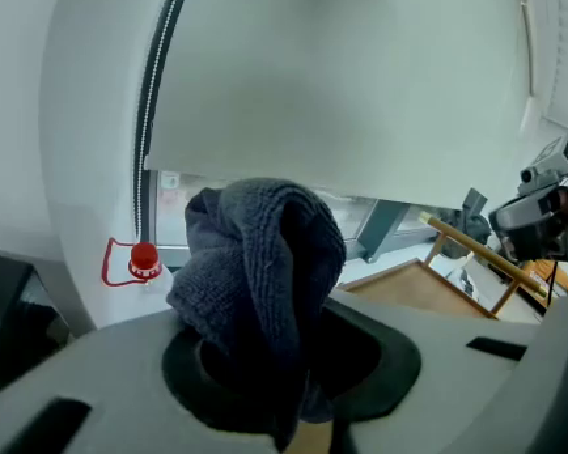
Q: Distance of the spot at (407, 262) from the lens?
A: 49.6 cm.
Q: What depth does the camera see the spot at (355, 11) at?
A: 22.5 cm.
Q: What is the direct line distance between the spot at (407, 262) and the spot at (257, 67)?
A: 57.4 cm.
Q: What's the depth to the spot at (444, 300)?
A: 40.3 cm.
